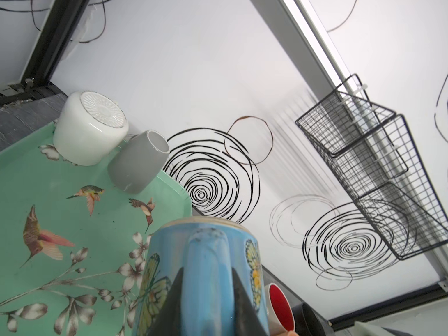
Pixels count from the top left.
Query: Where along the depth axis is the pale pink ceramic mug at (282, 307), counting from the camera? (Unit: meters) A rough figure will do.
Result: Its depth is about 0.42 meters.
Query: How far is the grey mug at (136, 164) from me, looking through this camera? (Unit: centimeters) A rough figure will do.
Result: Depth: 34 centimeters.
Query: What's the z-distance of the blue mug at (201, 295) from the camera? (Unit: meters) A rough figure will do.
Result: It's 0.07 meters away.
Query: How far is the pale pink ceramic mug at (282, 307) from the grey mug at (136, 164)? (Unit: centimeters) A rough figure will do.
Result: Close to 41 centimeters.
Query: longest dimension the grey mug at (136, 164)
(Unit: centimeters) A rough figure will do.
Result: Looks like 12 centimeters.
